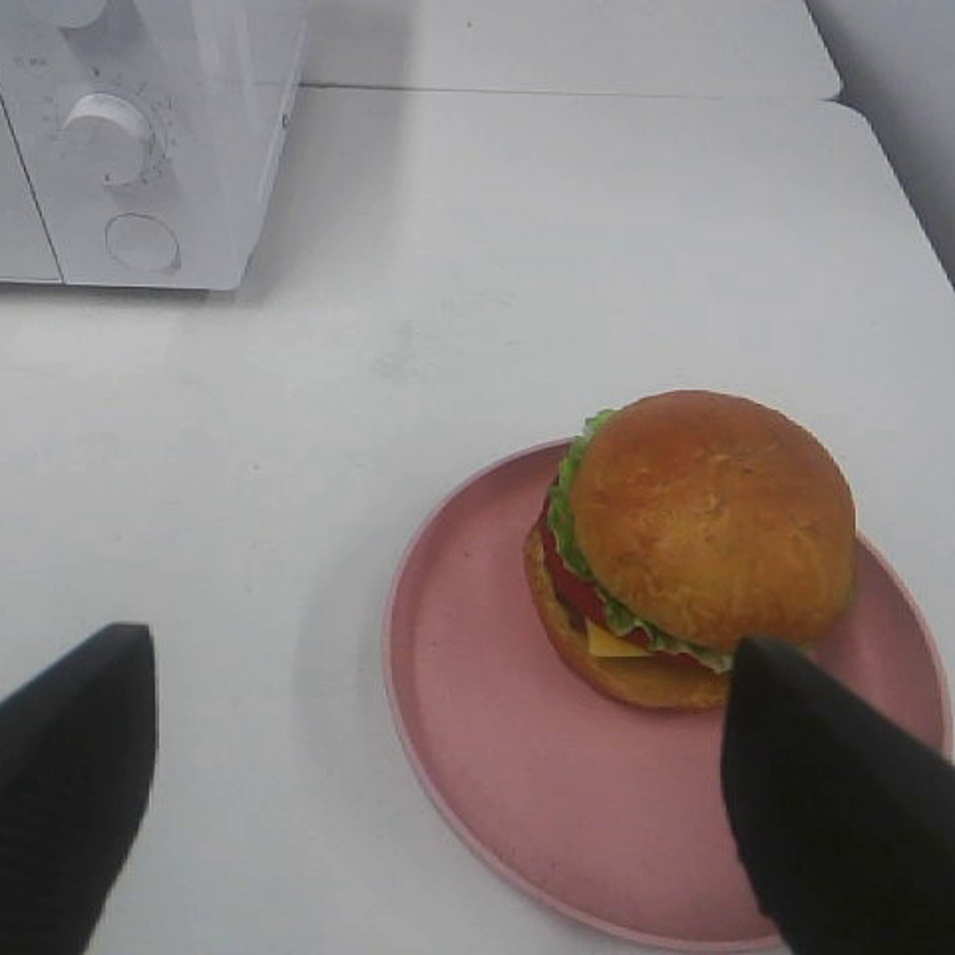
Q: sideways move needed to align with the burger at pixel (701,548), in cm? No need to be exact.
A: 8 centimetres to the right.
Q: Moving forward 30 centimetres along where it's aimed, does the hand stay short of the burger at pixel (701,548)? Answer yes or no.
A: No.
